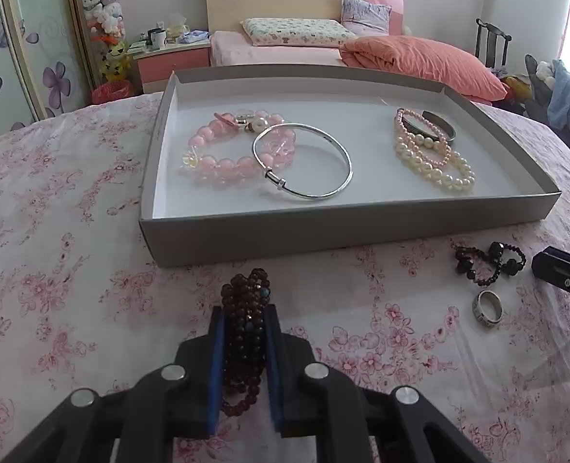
<question>Distance of the surface at <474, 202> from the lens?
A. 14.8 cm
B. 9.8 cm
C. 22.4 cm</question>
<answer>A.</answer>
<question>What is the distance between the surface at <454, 401> and the surface at <103, 434>, measured point to point?
A. 9.0 cm
B. 13.9 cm</question>
<answer>B.</answer>
<question>i need the depth for the surface at <260, 275>
A. 12.7 cm
B. 8.1 cm</question>
<answer>A.</answer>
<question>Measure the surface at <466, 333> to the surface at <428, 127>, straight line.
A. 9.7 cm
B. 38.5 cm
C. 4.8 cm
D. 19.3 cm</question>
<answer>D.</answer>
<question>depth of the surface at <466, 333>
A. 59.2 cm
B. 27.6 cm
C. 12.9 cm
D. 127.1 cm</question>
<answer>C.</answer>
<question>When you look at this picture and think about how far things are from the camera, which would you say is nearer, the surface at <302, 242> or the surface at <103, 434>?
A. the surface at <103, 434>
B. the surface at <302, 242></question>
<answer>A.</answer>
<question>What depth does the camera see the surface at <454, 401> at?
A. 22.5 cm
B. 48.2 cm
C. 10.5 cm</question>
<answer>C.</answer>
